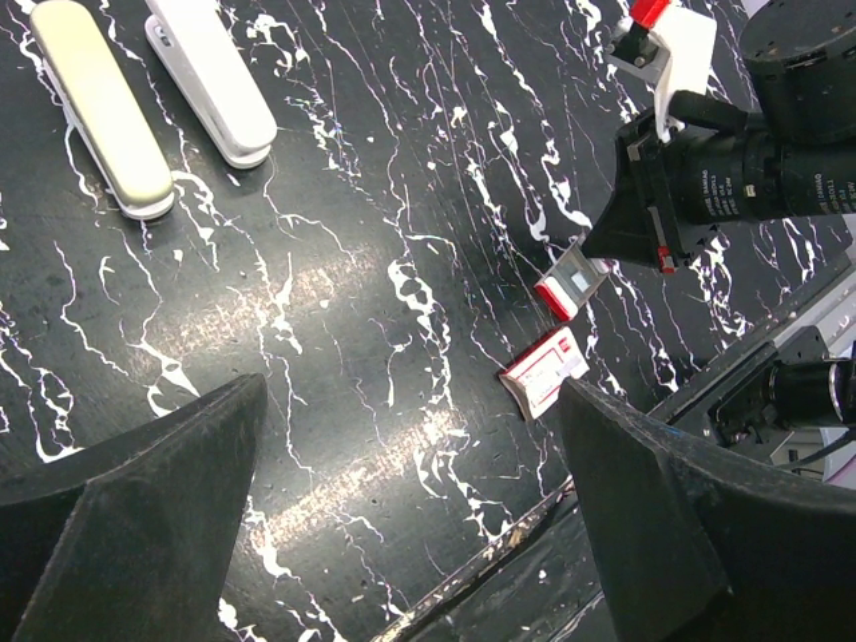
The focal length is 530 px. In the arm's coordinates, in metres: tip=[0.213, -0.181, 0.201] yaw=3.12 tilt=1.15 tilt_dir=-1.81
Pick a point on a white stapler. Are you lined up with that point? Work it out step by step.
White stapler: pixel (209, 79)
Spot straight below the gripper: (279, 418)
Offset right in the image ~ -0.060 m
Offset up in the image ~ 0.182 m
Image right, in the arm's axes = (cos(yaw), sin(yaw)) = (cos(3.12), sin(3.12)) = (-1.000, 0.022)
Image up, in the arm's axes = (-sin(yaw), cos(yaw)) = (-0.022, -1.000)
Move = offset right * image right + offset up * image up = -0.060 * (-1.000, 0.022) + 0.182 * (-0.022, -1.000) = (0.056, -0.183) m
Target = tip + move = (0.213, -0.181) + (0.056, -0.183) = (0.269, -0.364) m
Length of the move = sqrt(0.056**2 + (-0.183)**2) = 0.191 m
Lined up (within 0.02 m)? 0.191 >= 0.02, so no
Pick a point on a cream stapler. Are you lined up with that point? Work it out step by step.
Cream stapler: pixel (102, 109)
Spot straight below the gripper: (279, 418)
Offset right in the image ~ -0.108 m
Offset up in the image ~ 0.149 m
Image right, in the arm's axes = (cos(yaw), sin(yaw)) = (cos(3.12), sin(3.12)) = (-1.000, 0.022)
Image up, in the arm's axes = (-sin(yaw), cos(yaw)) = (-0.022, -1.000)
Move = offset right * image right + offset up * image up = -0.108 * (-1.000, 0.022) + 0.149 * (-0.022, -1.000) = (0.105, -0.151) m
Target = tip + move = (0.213, -0.181) + (0.105, -0.151) = (0.318, -0.332) m
Length of the move = sqrt(0.105**2 + (-0.151)**2) = 0.184 m
Lined up (within 0.02 m)? 0.184 >= 0.02, so no
